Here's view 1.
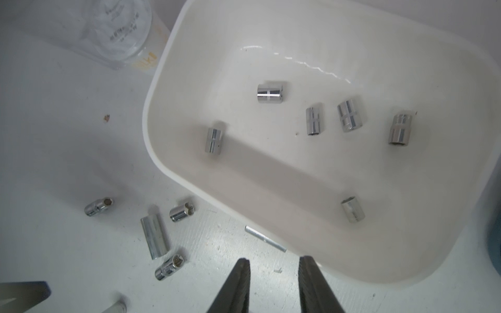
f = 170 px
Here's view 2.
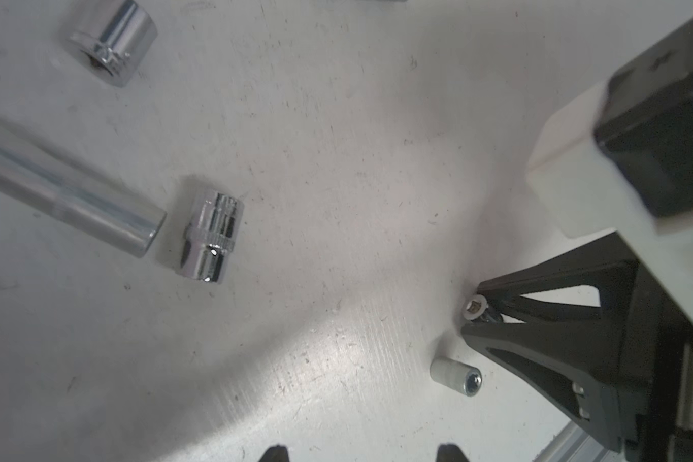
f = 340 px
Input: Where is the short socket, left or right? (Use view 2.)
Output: Left
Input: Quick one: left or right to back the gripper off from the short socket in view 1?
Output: Left
